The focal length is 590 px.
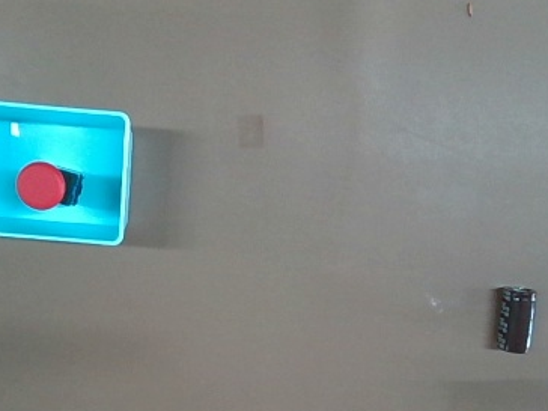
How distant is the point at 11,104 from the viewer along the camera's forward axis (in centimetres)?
46.7

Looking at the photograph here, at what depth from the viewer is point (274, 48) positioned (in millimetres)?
553

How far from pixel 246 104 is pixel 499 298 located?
1.035ft

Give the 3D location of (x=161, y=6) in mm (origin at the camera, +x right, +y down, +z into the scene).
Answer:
(-102, -177, 540)

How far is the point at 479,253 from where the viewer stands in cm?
58.7

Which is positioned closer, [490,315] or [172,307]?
[172,307]

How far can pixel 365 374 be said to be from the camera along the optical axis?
0.581 metres

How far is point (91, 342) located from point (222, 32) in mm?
317

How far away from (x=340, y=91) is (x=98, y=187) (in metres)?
0.243

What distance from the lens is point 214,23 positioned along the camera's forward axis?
0.546 m

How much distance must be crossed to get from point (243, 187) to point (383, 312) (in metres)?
0.186

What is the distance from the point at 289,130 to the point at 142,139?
13.8cm

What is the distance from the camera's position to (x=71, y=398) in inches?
21.64

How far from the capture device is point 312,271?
0.570m

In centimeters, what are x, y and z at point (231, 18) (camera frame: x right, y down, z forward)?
(-4.0, -16.7, 54.8)

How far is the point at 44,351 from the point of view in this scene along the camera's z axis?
54.4 centimetres

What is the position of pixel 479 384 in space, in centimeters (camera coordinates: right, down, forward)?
(21.1, 18.4, 59.5)

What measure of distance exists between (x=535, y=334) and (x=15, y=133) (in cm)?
54.5

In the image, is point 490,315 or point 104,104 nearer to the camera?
point 104,104

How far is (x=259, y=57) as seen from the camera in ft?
1.812
